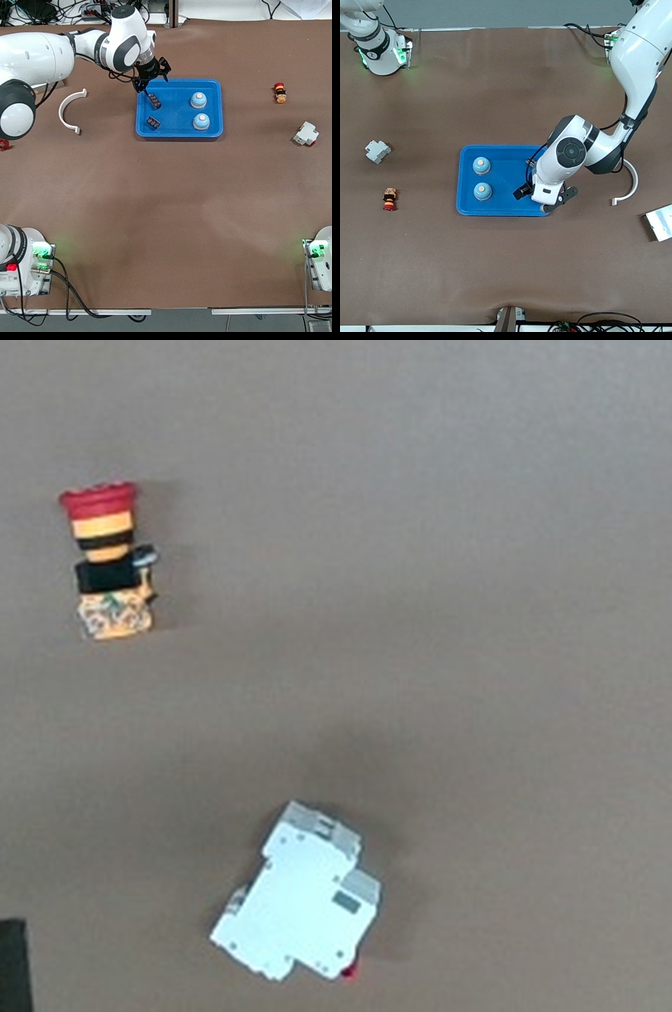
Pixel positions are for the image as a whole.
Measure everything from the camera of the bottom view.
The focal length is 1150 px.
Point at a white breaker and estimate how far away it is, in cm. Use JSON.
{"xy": [294, 888], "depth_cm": 58.0}
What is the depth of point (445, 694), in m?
0.61
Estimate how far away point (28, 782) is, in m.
0.61
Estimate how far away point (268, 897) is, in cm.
58.1
